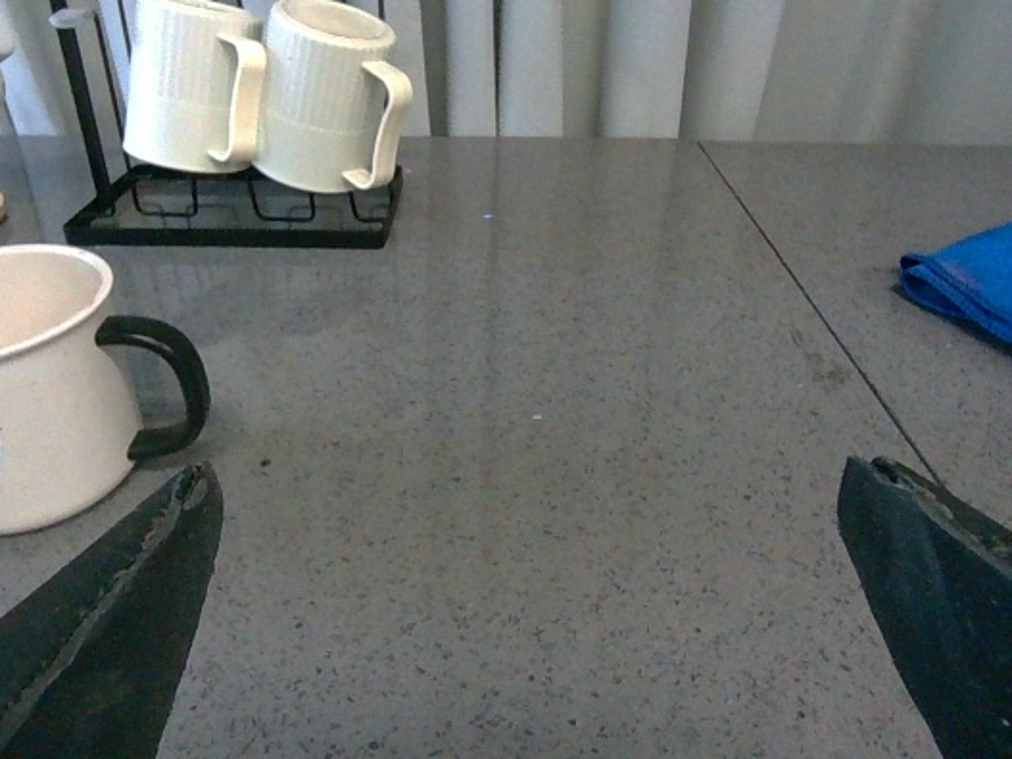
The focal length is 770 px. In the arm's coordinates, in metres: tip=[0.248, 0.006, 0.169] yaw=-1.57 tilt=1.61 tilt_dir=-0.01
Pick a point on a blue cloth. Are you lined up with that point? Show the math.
Blue cloth: at (991, 285)
Going straight down, the gripper lands: below the picture
Offset right in the picture ≈ 0.282 m
Offset up in the picture ≈ 0.286 m
Picture right, in the arm's axes = (cos(yaw), sin(yaw)) = (cos(-1.57), sin(-1.57)) = (0.001, -1.000)
Picture up, in the arm's axes = (-sin(yaw), cos(yaw)) = (1.000, 0.001)
Move = offset right × picture right + offset up × picture up = 0.282 × (0.001, -1.000) + 0.286 × (1.000, 0.001) = (0.286, -0.282) m
New position = tip + move = (0.248, 0.006) + (0.286, -0.282) = (0.534, -0.276) m
Length of the move = √(0.286² + (-0.282)²) = 0.402 m
Lined up (within 0.02 m)? 0.402 ≥ 0.02, so no
